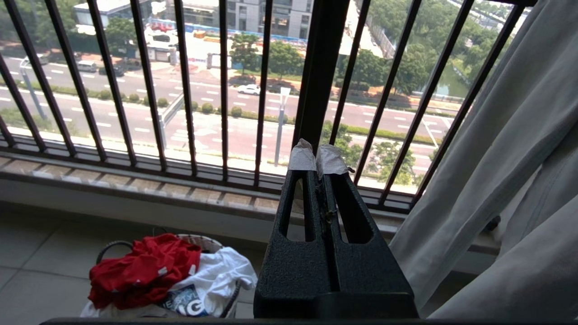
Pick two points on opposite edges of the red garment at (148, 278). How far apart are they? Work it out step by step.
Actual size: about 16.9 cm
Edge pixels: (131, 251), (161, 300)
Size in pixels = sqrt((161 - 131)^2 + (300 - 251)^2) = 57 px
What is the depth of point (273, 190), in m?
1.209
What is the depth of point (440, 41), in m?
0.806
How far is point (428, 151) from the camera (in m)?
1.065
